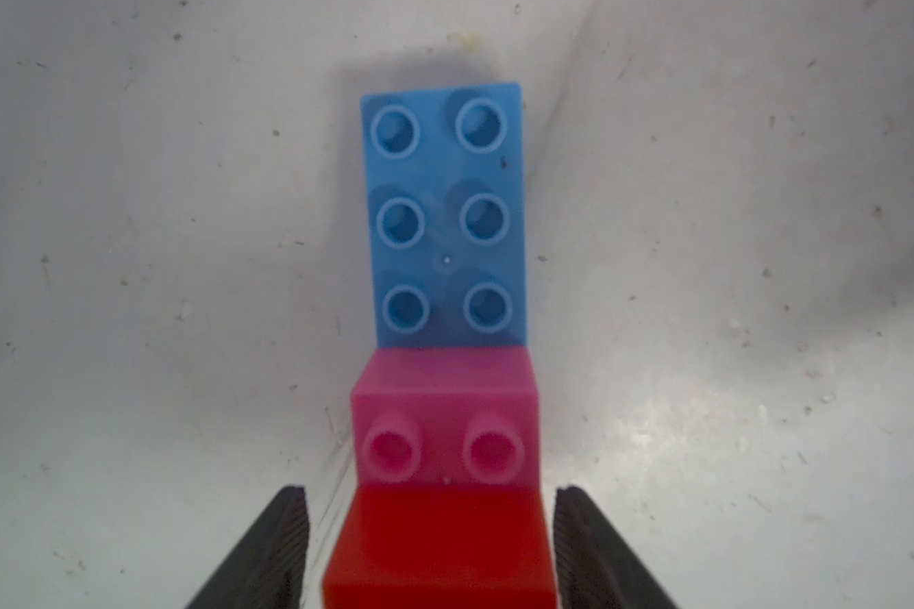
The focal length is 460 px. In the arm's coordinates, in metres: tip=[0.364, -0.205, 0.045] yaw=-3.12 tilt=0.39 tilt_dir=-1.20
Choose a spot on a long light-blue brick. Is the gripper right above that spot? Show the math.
Long light-blue brick: at (443, 217)
Going straight down, the gripper lands at: (436, 513)
Error right in the picture ~ 0.001 m
Error up in the picture ~ 0.057 m
Picture right, in the arm's axes = (cos(yaw), sin(yaw)) = (cos(-3.12), sin(-3.12)) = (-1.000, -0.022)
Picture up, in the arm's axes = (-sin(yaw), cos(yaw)) = (0.022, -1.000)
Move = error right * picture right + error up * picture up = 0.001 * (-1.000, -0.022) + 0.057 * (0.022, -1.000) = (0.000, -0.057) m
Goal = tip + move = (0.364, -0.205) + (0.000, -0.057) = (0.364, -0.262) m
Distance to move = sqrt(0.000**2 + (-0.057)**2) = 0.057 m
Lined up (within 0.02 m)? 0.057 >= 0.02, so no
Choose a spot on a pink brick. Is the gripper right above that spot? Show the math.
Pink brick: at (443, 417)
Going straight down, the gripper lands at: (436, 513)
Error right in the picture ~ 0.004 m
Error up in the picture ~ 0.027 m
Picture right, in the arm's axes = (cos(yaw), sin(yaw)) = (cos(-3.12), sin(-3.12)) = (-1.000, -0.022)
Picture up, in the arm's axes = (-sin(yaw), cos(yaw)) = (0.022, -1.000)
Move = error right * picture right + error up * picture up = 0.004 * (-1.000, -0.022) + 0.027 * (0.022, -1.000) = (-0.003, -0.027) m
Goal = tip + move = (0.364, -0.205) + (-0.003, -0.027) = (0.361, -0.232) m
Distance to move = sqrt((-0.003)**2 + (-0.027)**2) = 0.027 m
Lined up (within 0.02 m)? 0.027 >= 0.02, so no
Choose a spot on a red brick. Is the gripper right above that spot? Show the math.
Red brick: at (440, 567)
Going straight down, the gripper lands at: (436, 513)
Error right in the picture ~ 0.004 m
Error up in the picture ~ 0.012 m, ignoring height (the point only appears below the landing spot because of the viewpoint)
Picture right, in the arm's axes = (cos(yaw), sin(yaw)) = (cos(-3.12), sin(-3.12)) = (-1.000, -0.022)
Picture up, in the arm's axes = (-sin(yaw), cos(yaw)) = (0.022, -1.000)
Move = error right * picture right + error up * picture up = 0.004 * (-1.000, -0.022) + 0.012 * (0.022, -1.000) = (-0.004, -0.012) m
Goal = tip + move = (0.364, -0.205) + (-0.004, -0.012) = (0.360, -0.217) m
Distance to move = sqrt((-0.004)**2 + (-0.012)**2) = 0.013 m
Lined up (within 0.02 m)? 0.013 < 0.02, so yes
